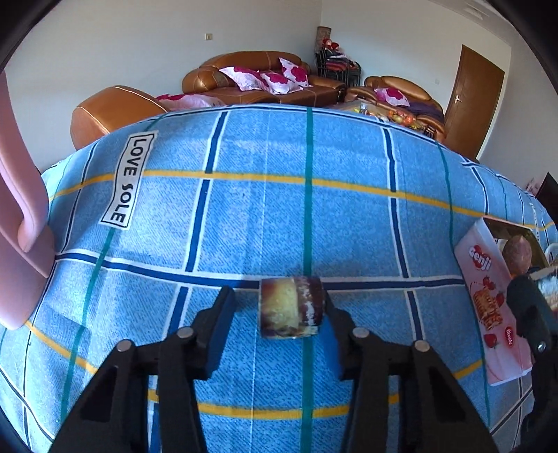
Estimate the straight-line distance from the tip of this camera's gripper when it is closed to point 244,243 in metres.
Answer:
0.039

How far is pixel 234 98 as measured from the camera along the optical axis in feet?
4.706

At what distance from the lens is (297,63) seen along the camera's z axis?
7.563 ft

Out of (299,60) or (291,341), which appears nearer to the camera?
(291,341)

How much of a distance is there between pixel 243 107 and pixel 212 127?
0.037 m

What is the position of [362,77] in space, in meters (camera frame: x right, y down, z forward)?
(1.607, -2.869, 2.757)

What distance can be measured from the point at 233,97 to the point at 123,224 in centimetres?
172.9

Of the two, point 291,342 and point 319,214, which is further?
point 319,214

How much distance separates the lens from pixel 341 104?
156.7cm

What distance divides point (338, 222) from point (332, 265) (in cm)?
3.4

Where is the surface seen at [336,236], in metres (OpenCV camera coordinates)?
(0.046, -0.002, 0.150)

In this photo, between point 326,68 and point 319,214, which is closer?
point 319,214

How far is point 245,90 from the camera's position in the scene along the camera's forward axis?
60.73 inches

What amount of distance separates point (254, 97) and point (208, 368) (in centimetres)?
189.0

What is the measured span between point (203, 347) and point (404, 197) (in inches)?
7.38

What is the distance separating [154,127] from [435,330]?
29.8cm

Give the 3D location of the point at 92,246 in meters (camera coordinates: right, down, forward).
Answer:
(-0.150, 0.007, 0.130)

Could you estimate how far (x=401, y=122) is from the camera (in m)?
1.336

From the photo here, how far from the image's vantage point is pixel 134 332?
0.329 feet

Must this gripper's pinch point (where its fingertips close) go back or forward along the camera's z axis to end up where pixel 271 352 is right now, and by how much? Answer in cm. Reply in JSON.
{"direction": "back", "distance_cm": 2.4}

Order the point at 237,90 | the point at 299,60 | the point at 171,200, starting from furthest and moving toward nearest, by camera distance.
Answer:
the point at 299,60, the point at 237,90, the point at 171,200

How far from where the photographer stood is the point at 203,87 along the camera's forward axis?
62.30 inches

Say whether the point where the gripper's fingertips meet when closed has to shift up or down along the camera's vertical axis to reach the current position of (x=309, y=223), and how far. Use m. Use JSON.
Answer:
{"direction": "up", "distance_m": 0.046}

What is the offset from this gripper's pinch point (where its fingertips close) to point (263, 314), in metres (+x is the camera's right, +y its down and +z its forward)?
(-0.004, 0.002, -0.032)

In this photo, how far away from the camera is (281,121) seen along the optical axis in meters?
0.169

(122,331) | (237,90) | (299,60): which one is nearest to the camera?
(122,331)

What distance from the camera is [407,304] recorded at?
0.124 meters
